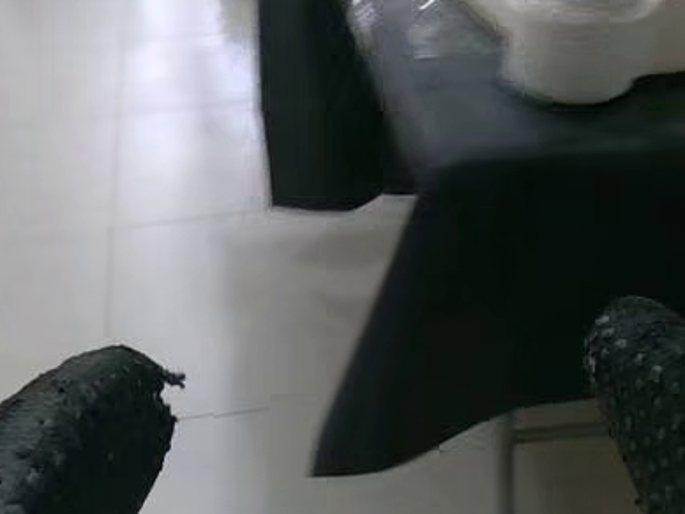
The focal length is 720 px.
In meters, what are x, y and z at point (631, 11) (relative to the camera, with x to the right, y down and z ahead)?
(0.111, -0.094, 0.285)

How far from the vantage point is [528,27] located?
29.9cm

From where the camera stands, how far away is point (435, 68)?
0.33 meters

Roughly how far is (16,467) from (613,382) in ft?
0.24

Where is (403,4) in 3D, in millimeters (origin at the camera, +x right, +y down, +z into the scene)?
(34, -142, 419)

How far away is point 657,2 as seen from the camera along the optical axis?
293 millimetres

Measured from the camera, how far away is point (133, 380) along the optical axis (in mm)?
89

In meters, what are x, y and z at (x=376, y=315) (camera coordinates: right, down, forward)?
(0.014, 0.024, 0.290)

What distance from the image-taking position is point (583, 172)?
258mm

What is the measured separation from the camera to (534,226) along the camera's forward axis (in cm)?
26.2

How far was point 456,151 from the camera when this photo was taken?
0.881ft

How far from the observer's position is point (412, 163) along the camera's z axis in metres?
0.28

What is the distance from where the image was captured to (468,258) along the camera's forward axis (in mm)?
266
